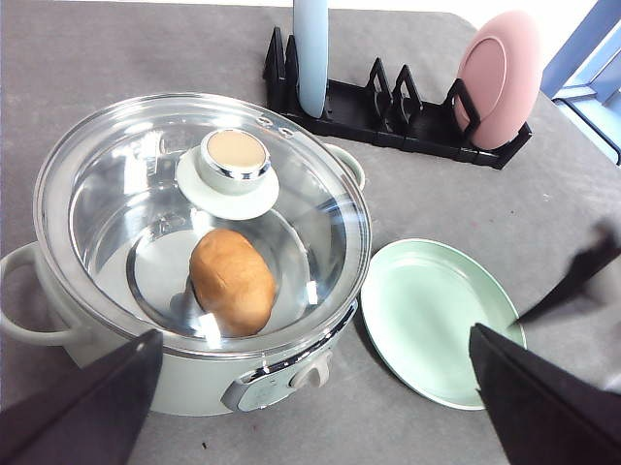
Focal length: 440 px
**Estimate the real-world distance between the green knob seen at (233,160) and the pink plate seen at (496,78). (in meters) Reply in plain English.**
Between the green knob seen at (233,160) and the pink plate seen at (496,78), the distance is 0.487 meters.

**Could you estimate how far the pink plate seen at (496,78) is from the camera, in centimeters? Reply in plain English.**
From where the picture was taken, the pink plate seen at (496,78) is about 62.8 centimeters away.

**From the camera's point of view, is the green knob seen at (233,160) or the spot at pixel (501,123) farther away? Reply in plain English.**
Checking the spot at pixel (501,123) against the green knob seen at (233,160), the farther from the camera turns out to be the spot at pixel (501,123).

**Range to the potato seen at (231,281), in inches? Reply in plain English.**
Measured from the camera, the potato seen at (231,281) is 13.3 inches away.

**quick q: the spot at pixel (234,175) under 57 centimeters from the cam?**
yes

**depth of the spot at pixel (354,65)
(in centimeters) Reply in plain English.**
The spot at pixel (354,65) is at a depth of 80.0 centimeters.

